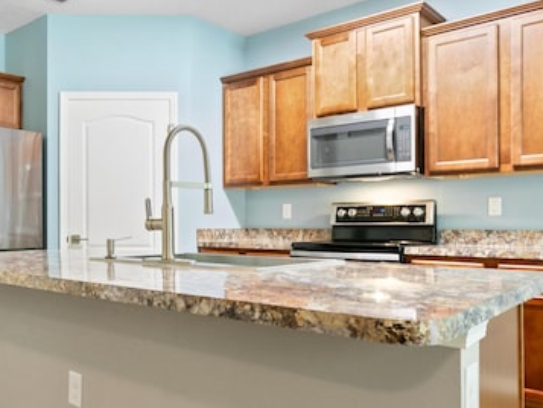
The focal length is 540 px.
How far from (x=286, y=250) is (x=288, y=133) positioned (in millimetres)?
938

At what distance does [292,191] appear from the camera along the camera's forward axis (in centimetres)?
470

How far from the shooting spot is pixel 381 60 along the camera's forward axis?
150 inches

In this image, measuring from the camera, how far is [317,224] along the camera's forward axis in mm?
4541

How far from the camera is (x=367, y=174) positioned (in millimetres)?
3859

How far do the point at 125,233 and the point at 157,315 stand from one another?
9.38ft

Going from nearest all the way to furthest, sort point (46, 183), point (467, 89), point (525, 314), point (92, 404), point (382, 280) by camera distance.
point (382, 280) < point (92, 404) < point (525, 314) < point (467, 89) < point (46, 183)

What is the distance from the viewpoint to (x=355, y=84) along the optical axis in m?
3.94

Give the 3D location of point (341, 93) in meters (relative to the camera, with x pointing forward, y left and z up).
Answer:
(4.00, -0.48, 0.78)

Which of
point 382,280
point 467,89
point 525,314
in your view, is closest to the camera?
point 382,280

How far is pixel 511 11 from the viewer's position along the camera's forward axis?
11.1ft

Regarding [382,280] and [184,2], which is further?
[184,2]

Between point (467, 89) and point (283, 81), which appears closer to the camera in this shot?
point (467, 89)

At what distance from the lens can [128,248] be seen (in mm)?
4287

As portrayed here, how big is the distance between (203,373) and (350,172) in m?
2.65

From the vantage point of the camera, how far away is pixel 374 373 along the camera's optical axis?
3.96ft

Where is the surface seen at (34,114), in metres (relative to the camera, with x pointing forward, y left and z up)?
(4.32, 1.99, 0.75)

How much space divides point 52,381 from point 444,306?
4.91 ft

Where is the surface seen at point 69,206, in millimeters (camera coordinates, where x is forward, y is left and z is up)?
(4211, 1647, -17)

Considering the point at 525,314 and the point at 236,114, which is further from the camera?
the point at 236,114

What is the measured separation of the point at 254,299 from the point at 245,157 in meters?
3.61

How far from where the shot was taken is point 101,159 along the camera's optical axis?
430 cm

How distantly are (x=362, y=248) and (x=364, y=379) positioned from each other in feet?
8.05
